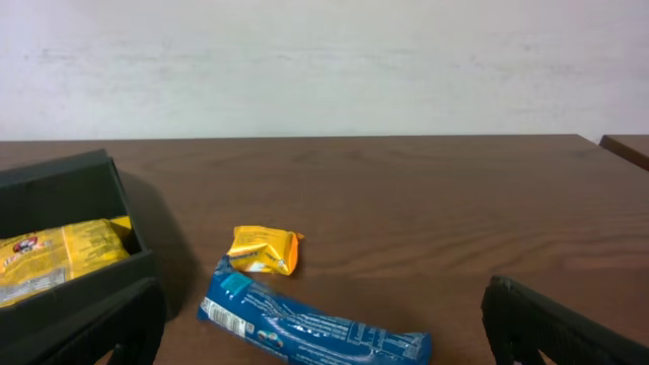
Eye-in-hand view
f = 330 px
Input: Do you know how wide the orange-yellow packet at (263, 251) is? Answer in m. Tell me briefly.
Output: About 0.044 meters, judging by the image.
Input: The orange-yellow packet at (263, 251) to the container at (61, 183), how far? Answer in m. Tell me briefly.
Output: Approximately 0.217 meters.
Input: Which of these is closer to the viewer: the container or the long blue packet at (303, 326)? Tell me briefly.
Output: Pretty sure it's the long blue packet.
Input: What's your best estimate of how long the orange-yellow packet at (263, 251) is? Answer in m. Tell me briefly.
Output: 0.064 meters or so.
